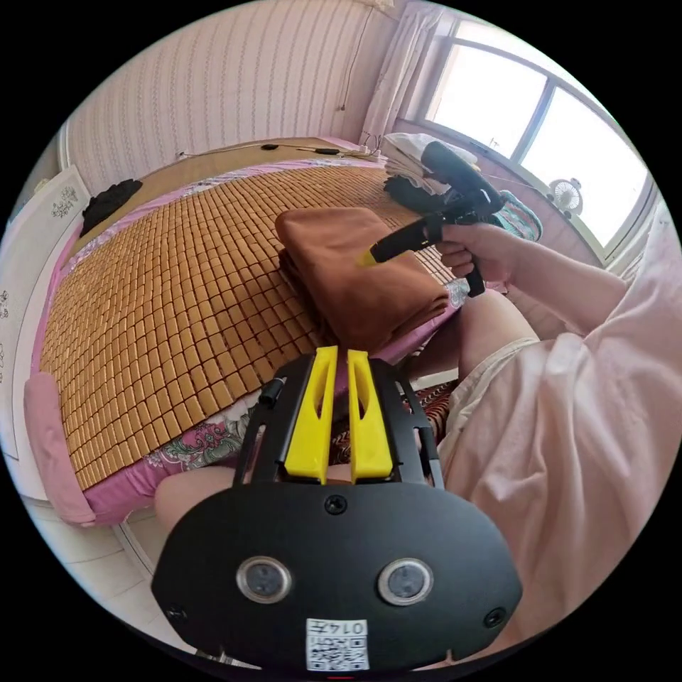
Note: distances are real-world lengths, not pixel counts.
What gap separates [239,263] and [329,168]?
2.925 feet

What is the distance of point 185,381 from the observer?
0.920 ft

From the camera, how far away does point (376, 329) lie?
29.8 centimetres

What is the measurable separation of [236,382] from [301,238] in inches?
10.88

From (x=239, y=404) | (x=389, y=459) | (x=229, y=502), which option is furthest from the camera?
(x=239, y=404)

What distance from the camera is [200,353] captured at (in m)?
0.307

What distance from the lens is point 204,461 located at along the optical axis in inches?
10.46

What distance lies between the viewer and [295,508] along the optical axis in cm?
4.4

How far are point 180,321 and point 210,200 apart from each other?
588mm

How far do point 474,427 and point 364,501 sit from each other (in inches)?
9.21

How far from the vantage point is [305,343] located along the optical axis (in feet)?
1.163

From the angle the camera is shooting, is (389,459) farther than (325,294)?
No

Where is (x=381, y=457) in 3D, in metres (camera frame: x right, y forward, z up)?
(0.014, 0.064, -0.038)

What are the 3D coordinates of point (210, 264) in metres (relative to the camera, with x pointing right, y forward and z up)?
(-0.324, 0.401, 0.205)

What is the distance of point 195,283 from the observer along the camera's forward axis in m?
0.367

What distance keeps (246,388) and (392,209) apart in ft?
2.645

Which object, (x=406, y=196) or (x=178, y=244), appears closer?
(x=178, y=244)

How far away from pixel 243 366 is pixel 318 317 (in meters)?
0.162

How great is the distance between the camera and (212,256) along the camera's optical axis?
415 millimetres

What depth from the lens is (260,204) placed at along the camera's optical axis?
0.556 metres

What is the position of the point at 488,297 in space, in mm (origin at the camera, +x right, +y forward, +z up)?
(401, 458, 141)

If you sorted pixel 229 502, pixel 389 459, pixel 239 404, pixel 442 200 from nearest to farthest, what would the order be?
pixel 229 502
pixel 389 459
pixel 239 404
pixel 442 200
